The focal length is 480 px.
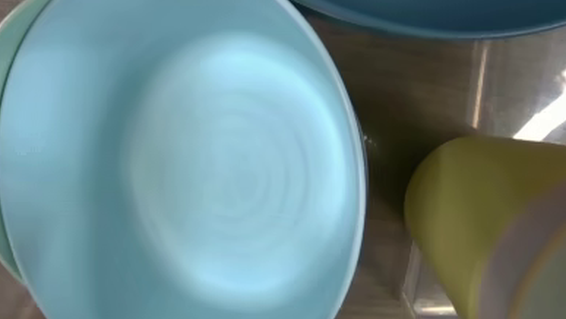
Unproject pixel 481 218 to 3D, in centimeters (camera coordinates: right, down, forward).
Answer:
(5.8, 1.7, 13.7)

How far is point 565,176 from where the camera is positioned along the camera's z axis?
12.0cm

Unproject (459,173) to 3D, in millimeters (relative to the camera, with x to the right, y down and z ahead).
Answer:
(63, 5, 166)

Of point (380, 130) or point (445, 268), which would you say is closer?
point (445, 268)

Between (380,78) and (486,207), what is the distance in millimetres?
86

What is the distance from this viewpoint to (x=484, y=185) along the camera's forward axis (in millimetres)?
146

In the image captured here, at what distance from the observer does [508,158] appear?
0.488ft

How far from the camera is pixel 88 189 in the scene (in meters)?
0.158

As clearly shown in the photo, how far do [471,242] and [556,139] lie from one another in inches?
4.67

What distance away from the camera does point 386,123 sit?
0.211 meters

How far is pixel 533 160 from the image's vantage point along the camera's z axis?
138mm

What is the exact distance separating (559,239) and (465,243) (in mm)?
36

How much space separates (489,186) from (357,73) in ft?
0.266

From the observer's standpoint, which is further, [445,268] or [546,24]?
[445,268]

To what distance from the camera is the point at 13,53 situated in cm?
13.4

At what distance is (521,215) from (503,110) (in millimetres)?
109

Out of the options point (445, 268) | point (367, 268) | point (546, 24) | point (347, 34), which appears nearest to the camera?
point (546, 24)

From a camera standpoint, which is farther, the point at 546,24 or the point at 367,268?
the point at 367,268

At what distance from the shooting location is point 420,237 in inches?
7.54

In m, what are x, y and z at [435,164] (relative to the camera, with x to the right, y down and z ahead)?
(0.062, 0.002, 0.193)

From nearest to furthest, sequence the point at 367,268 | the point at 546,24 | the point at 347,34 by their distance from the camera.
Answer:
the point at 546,24
the point at 347,34
the point at 367,268

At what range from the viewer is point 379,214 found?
0.724ft

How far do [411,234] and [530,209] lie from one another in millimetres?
95
